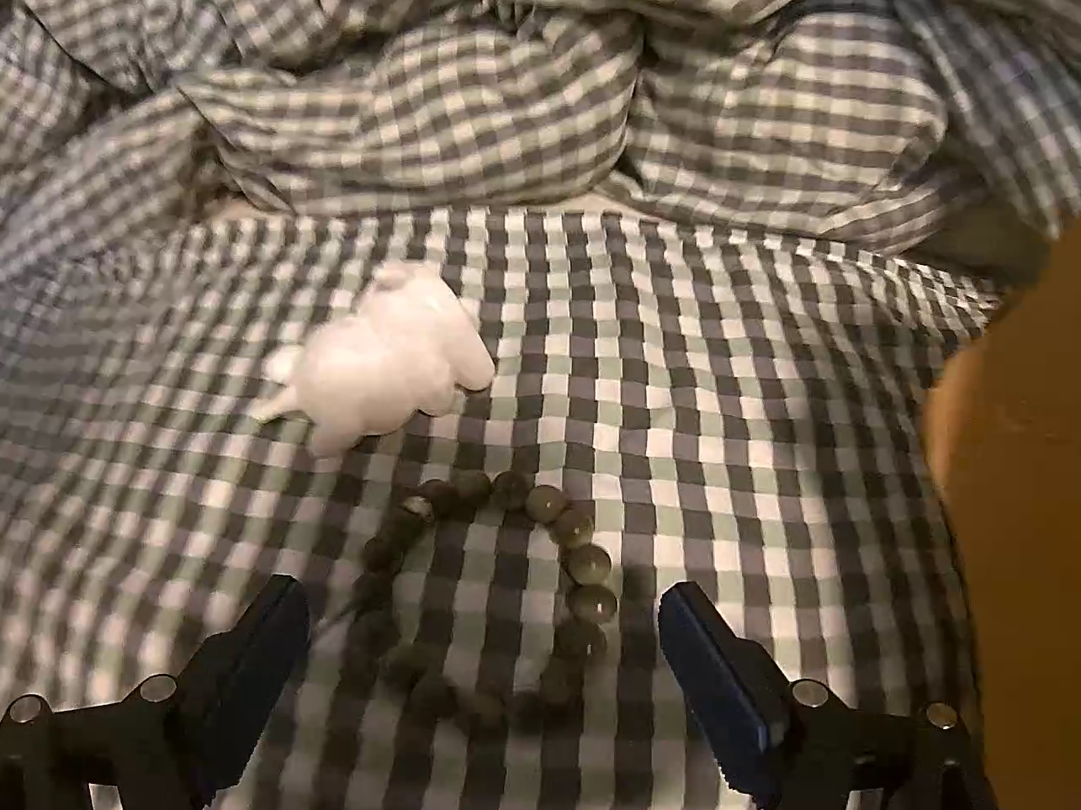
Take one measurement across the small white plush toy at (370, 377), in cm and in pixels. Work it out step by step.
Physical size ~ 6.1 cm
Edges: (313, 423), (462, 304)
Apparent size = sqrt((462 - 313)**2 + (423 - 304)**2) = 191 px
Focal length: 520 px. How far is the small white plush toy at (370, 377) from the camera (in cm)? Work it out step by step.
Depth = focal length * physical size / apparent size = 520 * 6.1 / 191 = 16.6 cm
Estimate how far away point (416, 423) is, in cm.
18.0
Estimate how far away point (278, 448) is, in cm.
17.6
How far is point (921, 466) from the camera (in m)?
0.15
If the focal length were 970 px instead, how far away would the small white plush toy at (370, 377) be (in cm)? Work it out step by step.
Depth = focal length * physical size / apparent size = 970 * 6.1 / 191 = 31.0 cm
